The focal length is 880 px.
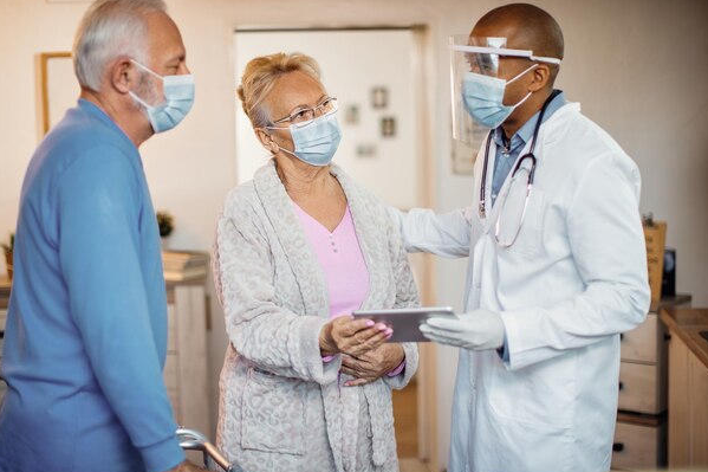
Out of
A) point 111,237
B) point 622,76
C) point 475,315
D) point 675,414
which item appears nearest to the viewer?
point 111,237

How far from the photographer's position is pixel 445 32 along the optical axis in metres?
3.49

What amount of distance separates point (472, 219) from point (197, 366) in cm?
171

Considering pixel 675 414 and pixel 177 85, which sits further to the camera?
pixel 675 414

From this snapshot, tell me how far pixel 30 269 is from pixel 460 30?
248cm

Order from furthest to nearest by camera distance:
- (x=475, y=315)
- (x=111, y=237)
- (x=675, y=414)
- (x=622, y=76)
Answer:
(x=622, y=76), (x=675, y=414), (x=475, y=315), (x=111, y=237)

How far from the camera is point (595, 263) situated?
5.38ft

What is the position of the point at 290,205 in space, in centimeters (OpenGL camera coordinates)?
(-13, 6, -184)

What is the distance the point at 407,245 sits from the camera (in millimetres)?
2183

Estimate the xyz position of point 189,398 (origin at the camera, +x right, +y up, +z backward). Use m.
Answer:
(-0.64, -0.63, -3.41)

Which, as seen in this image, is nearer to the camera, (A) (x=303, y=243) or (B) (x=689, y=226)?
(A) (x=303, y=243)

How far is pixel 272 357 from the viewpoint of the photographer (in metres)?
1.73

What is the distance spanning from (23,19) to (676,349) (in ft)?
8.74

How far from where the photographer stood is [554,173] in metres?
1.71

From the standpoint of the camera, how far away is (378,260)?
6.15 feet

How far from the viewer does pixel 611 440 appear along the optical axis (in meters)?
1.86

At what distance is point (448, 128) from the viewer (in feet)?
11.7

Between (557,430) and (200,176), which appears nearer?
(557,430)

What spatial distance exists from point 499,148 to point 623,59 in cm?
178

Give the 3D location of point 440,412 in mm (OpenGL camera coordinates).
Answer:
(364, -743, -3701)

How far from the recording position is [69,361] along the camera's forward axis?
52.1 inches

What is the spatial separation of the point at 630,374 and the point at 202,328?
162 centimetres

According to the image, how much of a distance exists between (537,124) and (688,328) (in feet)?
3.85
